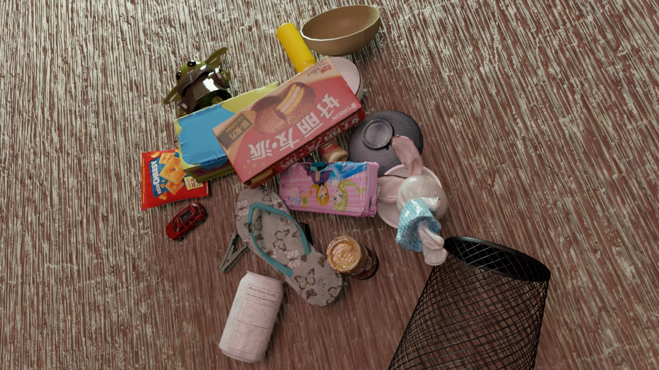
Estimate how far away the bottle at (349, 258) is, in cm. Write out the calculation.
Edges: (329, 243), (375, 273)
Physical size ~ 8.6 cm
Size in pixels = sqrt((375 - 329)**2 + (273 - 243)**2) = 55 px
Focal length ~ 470 px
Depth = focal length * physical size / size in pixels = 470 * 8.6 / 55 = 73.5 cm
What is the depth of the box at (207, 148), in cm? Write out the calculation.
Edges: (174, 123), (277, 84)
Physical size ~ 21.3 cm
Size in pixels = sqrt((277 - 174)**2 + (123 - 84)**2) = 110 px
Depth = focal length * physical size / size in pixels = 470 * 21.3 / 110 = 91.0 cm
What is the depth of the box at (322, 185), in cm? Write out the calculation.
Edges: (278, 185), (377, 190)
Physical size ~ 16.3 cm
Size in pixels = sqrt((377 - 278)**2 + (190 - 185)**2) = 99 px
Depth = focal length * physical size / size in pixels = 470 * 16.3 / 99 = 77.4 cm
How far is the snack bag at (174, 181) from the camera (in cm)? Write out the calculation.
Edges: (141, 184), (208, 184)
Physical size ~ 13.7 cm
Size in pixels = 208 - 141 = 67 px
Depth = focal length * physical size / size in pixels = 470 * 13.7 / 67 = 96.1 cm
